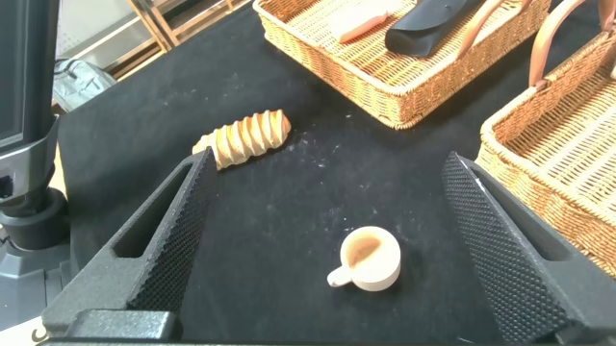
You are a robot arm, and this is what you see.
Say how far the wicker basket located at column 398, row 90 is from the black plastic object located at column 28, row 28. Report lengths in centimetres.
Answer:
40.4 centimeters
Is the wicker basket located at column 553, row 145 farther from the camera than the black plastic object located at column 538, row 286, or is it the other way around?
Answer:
the wicker basket
